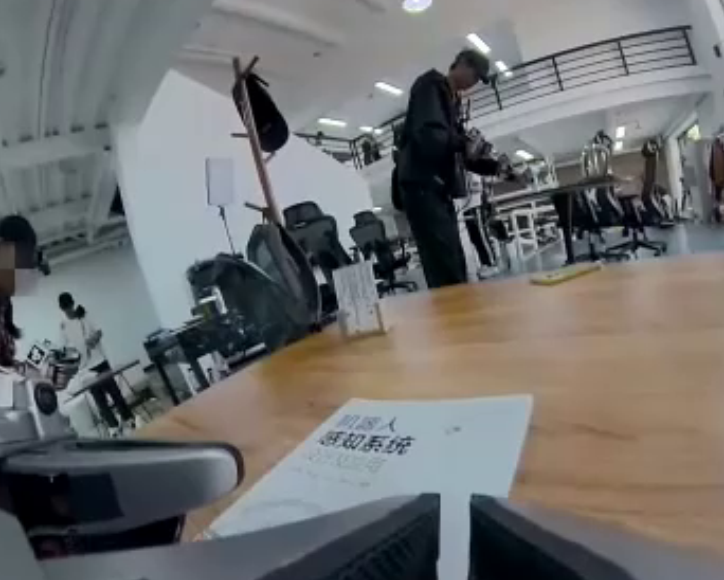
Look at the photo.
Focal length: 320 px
(1) Say which is more distant from the camera: the surface at column 242, row 155 or the surface at column 606, row 401.
Solution: the surface at column 242, row 155
(2) What depth would a depth sensor at the camera report for the surface at column 344, row 70, in m? No need to be exact.
Solution: 5.6 metres
(3) Which of the surface at column 316, row 250 and the surface at column 216, row 297 is at the greater distance from the camera?
Solution: the surface at column 316, row 250
(4) Looking at this photo, is the surface at column 335, row 261 farther from the camera than the surface at column 650, row 511? (yes/no)
Solution: yes
